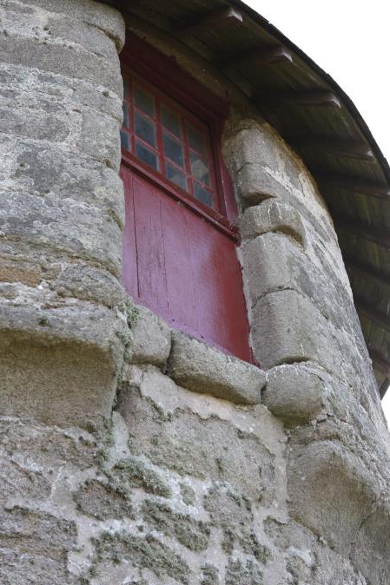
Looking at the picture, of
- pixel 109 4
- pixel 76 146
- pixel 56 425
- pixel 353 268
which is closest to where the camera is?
pixel 56 425

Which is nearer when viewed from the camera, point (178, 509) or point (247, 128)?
point (178, 509)

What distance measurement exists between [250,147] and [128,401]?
228 cm

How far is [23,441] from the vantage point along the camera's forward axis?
2.71m

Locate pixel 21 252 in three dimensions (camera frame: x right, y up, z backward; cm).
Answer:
(-60, 14, -304)

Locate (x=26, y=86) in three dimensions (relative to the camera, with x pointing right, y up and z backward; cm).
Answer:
(-72, 89, -376)

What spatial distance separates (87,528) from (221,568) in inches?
19.3

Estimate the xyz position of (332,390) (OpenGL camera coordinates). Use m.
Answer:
(0.56, -0.40, -3.58)

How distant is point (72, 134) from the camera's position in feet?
11.9

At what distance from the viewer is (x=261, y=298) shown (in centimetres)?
401

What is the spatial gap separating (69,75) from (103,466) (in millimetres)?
1929

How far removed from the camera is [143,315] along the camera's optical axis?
3.21 meters

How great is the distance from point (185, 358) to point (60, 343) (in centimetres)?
60

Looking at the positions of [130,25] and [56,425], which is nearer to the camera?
[56,425]

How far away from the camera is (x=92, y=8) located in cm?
450

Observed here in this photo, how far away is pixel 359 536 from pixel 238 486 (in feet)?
2.26

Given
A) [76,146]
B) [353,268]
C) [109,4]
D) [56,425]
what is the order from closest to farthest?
[56,425] < [76,146] < [109,4] < [353,268]

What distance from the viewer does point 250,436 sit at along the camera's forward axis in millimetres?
3292

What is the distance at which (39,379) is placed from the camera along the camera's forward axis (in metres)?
2.83

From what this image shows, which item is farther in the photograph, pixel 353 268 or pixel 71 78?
pixel 353 268

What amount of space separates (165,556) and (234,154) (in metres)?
2.74

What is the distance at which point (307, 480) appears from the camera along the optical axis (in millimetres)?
3284

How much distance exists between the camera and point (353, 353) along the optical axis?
4.24m
